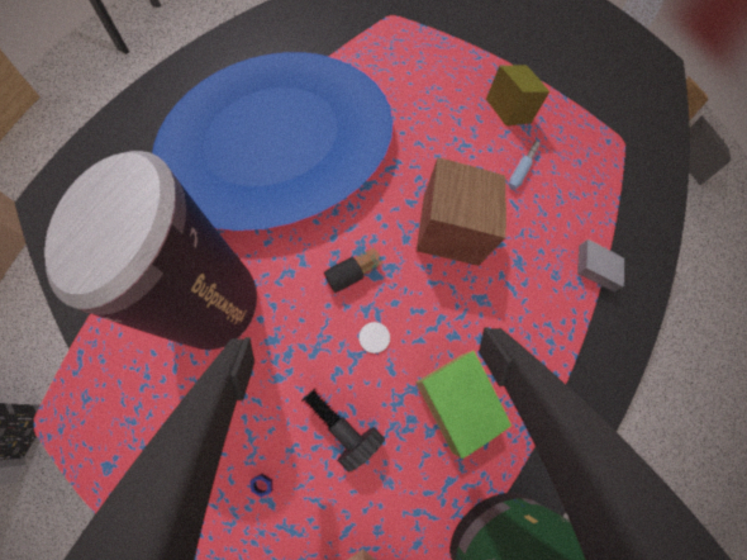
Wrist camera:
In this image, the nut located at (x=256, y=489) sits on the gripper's left.
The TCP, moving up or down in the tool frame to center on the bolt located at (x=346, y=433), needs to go 78 millimeters down.
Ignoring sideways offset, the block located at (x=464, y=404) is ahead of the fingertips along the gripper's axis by 33 millimeters.
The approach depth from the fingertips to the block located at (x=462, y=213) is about 84 millimeters.
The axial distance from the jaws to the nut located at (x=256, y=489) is 13 millimeters.
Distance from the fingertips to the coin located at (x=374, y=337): 92 millimeters.
